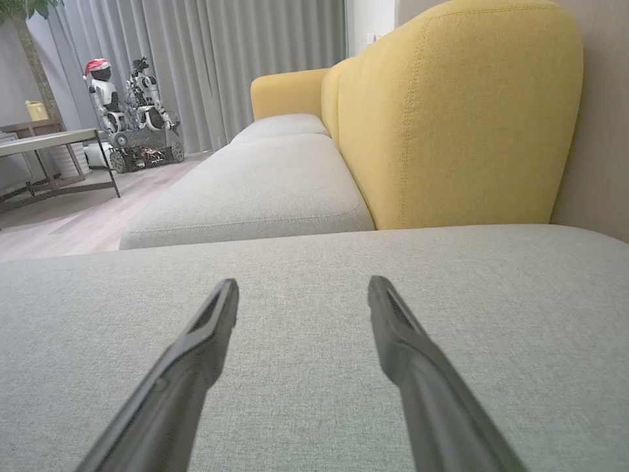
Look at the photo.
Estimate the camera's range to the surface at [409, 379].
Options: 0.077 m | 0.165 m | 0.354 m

0.077 m

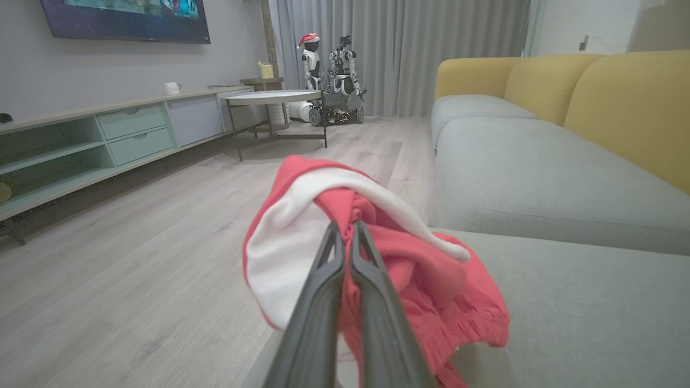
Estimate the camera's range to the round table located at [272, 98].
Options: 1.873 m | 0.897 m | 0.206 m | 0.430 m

1.873 m

